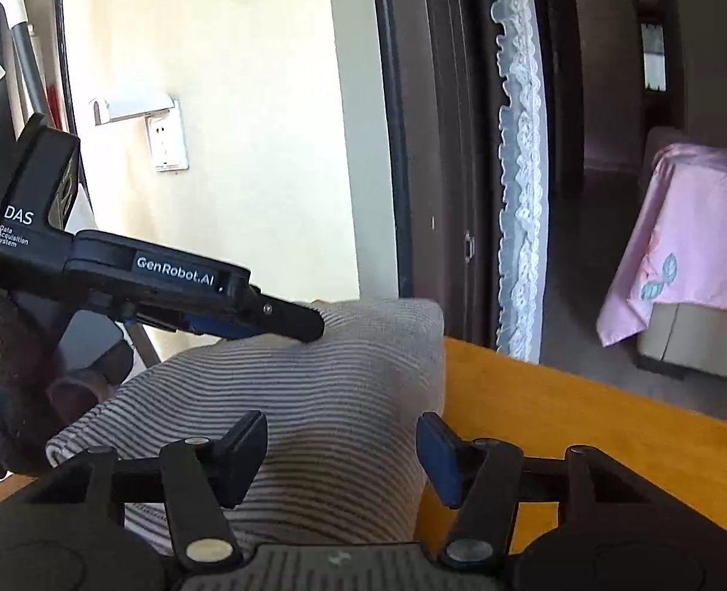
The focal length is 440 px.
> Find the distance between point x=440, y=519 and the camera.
roughly 7.6 inches
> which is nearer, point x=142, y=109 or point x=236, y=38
point x=236, y=38
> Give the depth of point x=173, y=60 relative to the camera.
roughly 21.0 inches
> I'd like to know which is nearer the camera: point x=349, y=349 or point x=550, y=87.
point x=349, y=349
